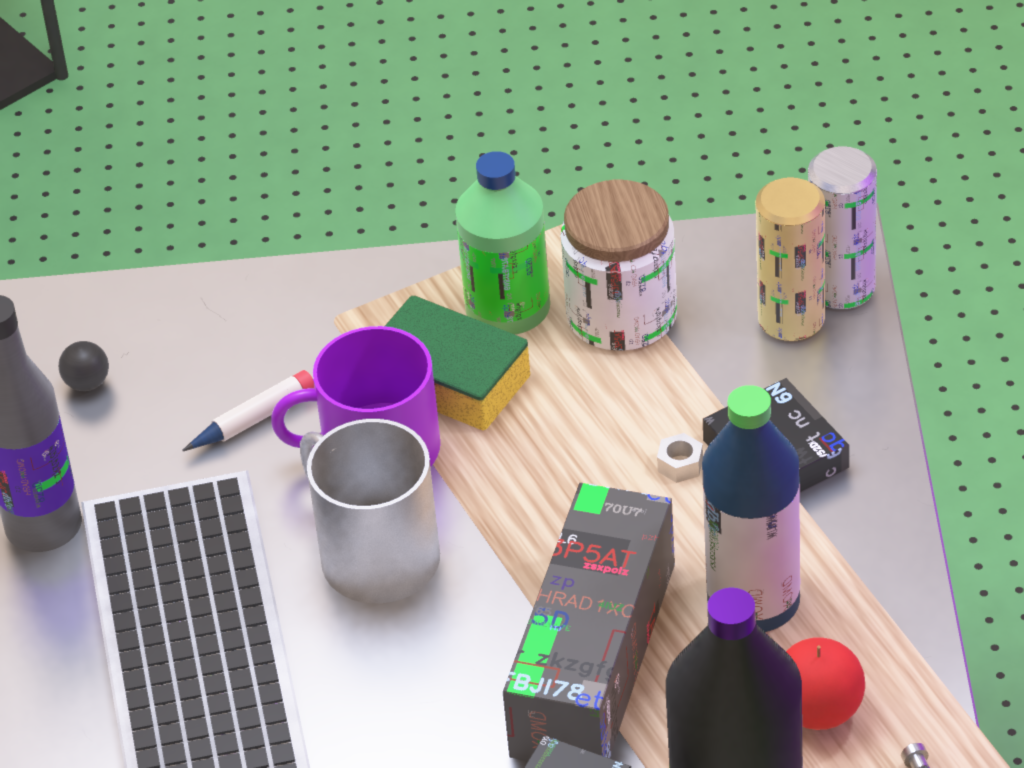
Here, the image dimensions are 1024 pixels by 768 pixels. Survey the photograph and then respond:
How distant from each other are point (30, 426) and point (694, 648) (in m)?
0.61

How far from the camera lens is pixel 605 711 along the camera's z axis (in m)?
2.57

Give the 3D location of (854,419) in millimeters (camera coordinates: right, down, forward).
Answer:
(265, 27, 2831)

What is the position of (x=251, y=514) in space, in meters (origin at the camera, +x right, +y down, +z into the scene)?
(-0.198, 0.099, 2.783)

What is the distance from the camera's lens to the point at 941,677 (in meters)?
2.65

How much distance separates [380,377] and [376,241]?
1.07 m

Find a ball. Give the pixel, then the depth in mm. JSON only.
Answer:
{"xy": [83, 366], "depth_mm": 2876}

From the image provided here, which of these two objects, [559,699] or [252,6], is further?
[252,6]

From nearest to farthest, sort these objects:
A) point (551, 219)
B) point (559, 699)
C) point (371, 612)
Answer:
point (559, 699) → point (371, 612) → point (551, 219)

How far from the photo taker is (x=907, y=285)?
3.81 m

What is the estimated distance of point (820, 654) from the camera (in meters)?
2.59

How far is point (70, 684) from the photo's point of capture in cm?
269.5

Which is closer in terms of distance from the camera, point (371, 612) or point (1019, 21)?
point (371, 612)

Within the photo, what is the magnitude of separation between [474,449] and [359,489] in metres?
0.11

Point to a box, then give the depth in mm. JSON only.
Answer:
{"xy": [591, 622], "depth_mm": 2606}

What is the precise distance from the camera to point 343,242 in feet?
12.84

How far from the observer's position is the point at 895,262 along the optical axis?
3.84m

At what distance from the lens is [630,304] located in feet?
9.36

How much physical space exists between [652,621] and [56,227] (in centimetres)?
144.3
